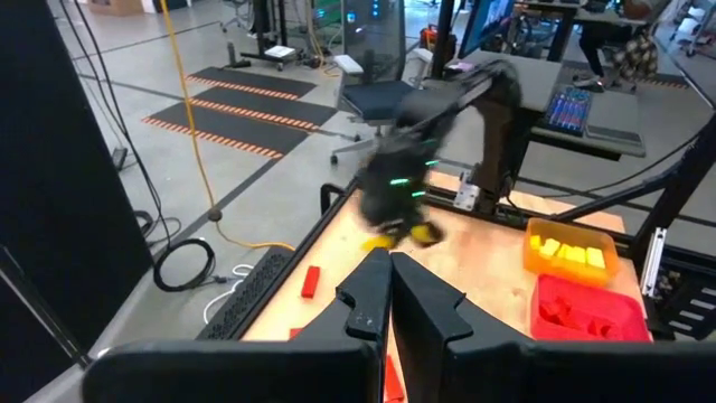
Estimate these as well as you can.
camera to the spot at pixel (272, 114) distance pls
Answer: roughly 3576 millimeters
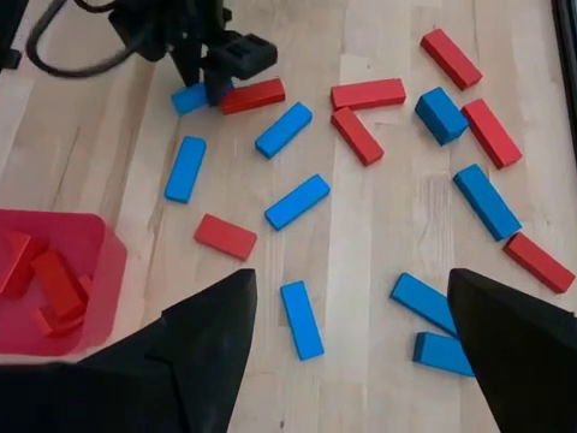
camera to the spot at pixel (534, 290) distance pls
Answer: roughly 403 millimeters
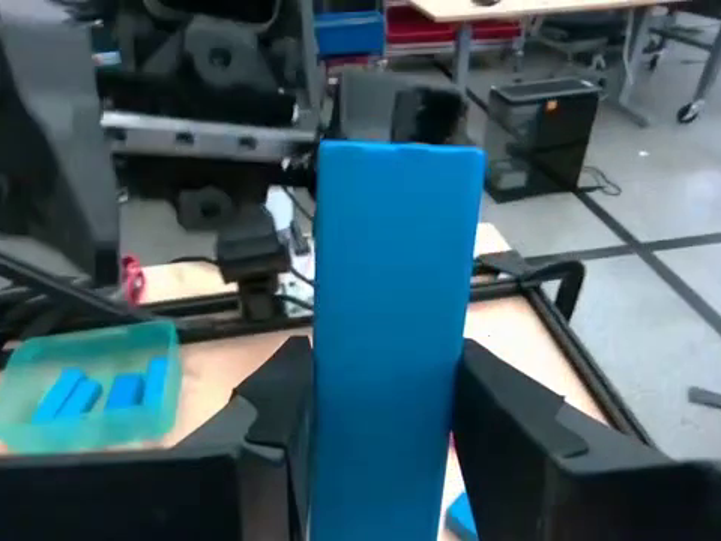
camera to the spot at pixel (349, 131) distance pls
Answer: roughly 147 millimeters
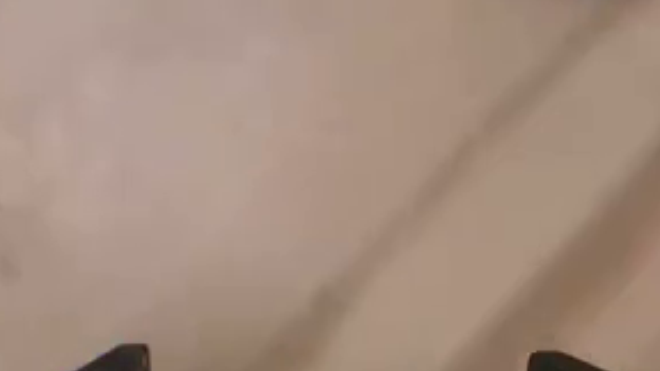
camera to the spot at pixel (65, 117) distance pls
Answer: roughly 236 millimeters
